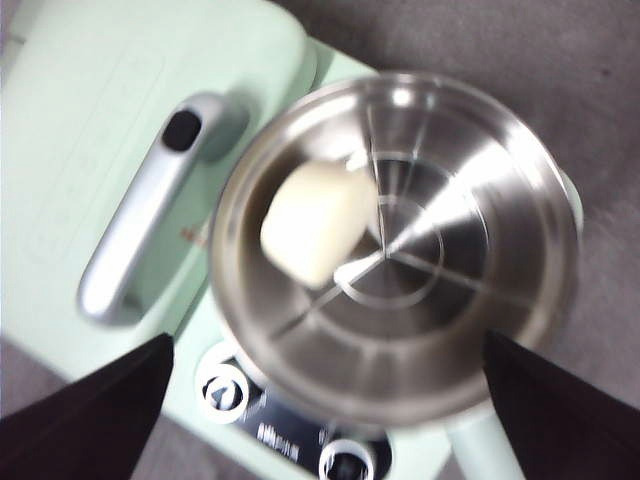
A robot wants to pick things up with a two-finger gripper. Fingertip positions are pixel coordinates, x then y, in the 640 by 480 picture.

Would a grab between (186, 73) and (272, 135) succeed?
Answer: No

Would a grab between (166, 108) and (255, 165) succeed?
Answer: No

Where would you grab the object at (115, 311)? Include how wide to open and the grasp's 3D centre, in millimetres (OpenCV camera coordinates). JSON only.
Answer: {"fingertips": [[116, 203], [198, 262]], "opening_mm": 57, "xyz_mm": [-93, -4, 246]}

